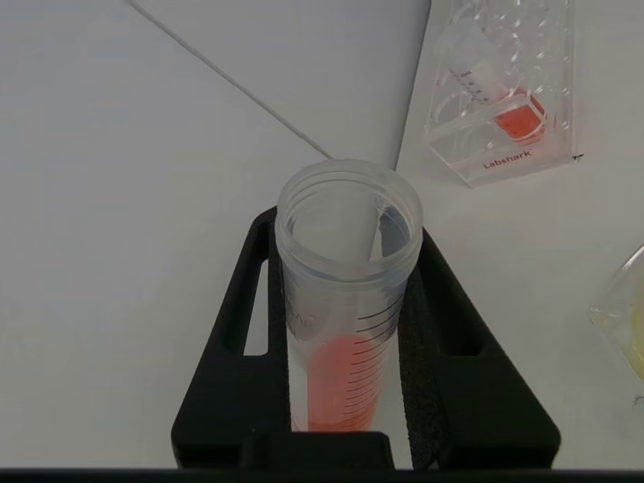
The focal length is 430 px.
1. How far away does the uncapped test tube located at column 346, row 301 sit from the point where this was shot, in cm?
Roughly 9.9 cm
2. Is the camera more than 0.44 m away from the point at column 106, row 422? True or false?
False
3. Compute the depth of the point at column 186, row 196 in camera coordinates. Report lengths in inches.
Roughly 12.7 in
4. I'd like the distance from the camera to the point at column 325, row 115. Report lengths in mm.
Roughly 437 mm
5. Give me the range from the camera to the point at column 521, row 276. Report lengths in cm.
Roughly 32.9 cm
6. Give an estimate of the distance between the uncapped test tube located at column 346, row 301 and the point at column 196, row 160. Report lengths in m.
Roughly 0.270 m
